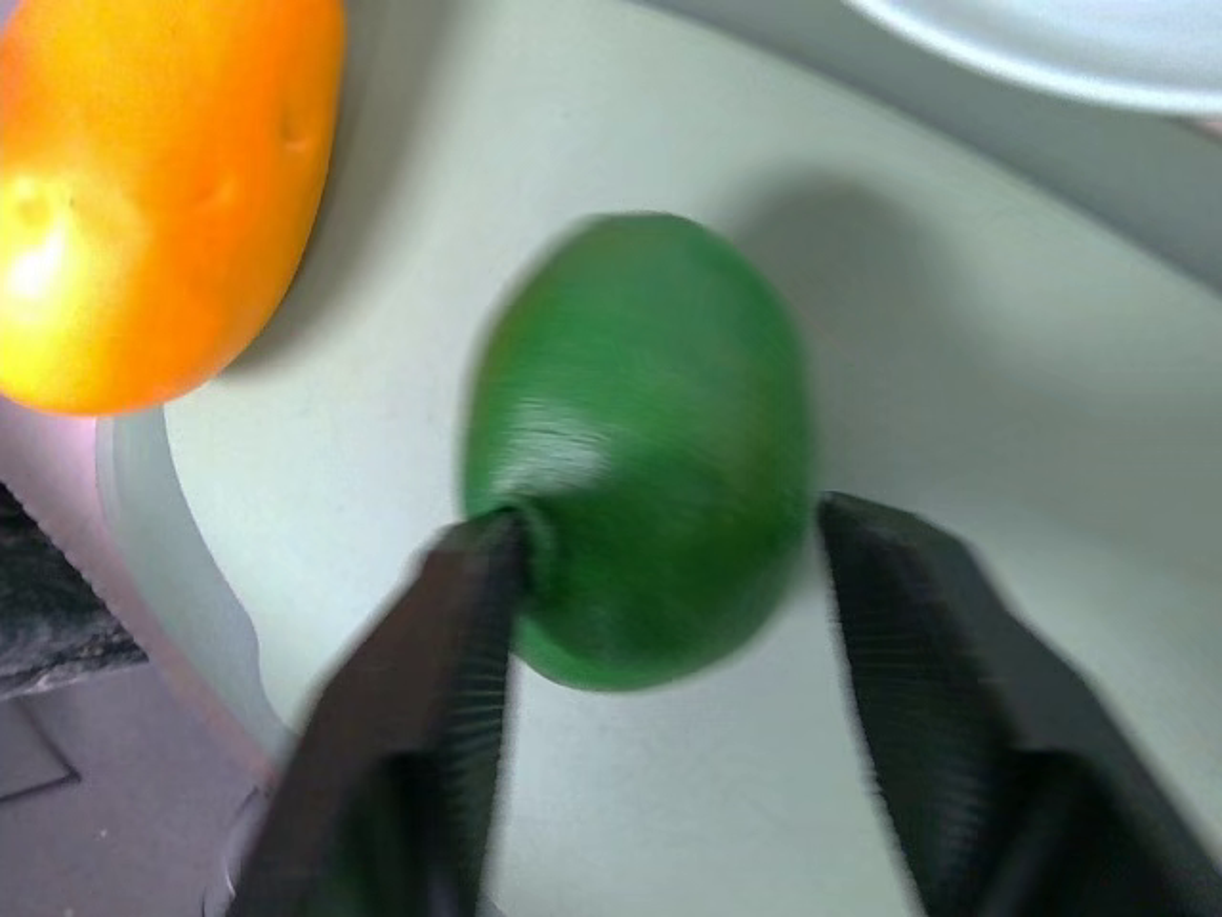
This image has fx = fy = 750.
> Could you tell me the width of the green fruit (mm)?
About 44 mm
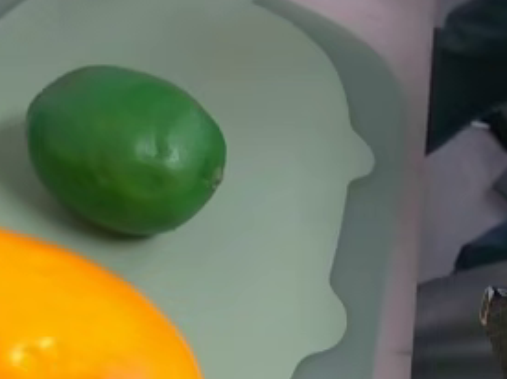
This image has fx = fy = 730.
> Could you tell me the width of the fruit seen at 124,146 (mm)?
About 58 mm
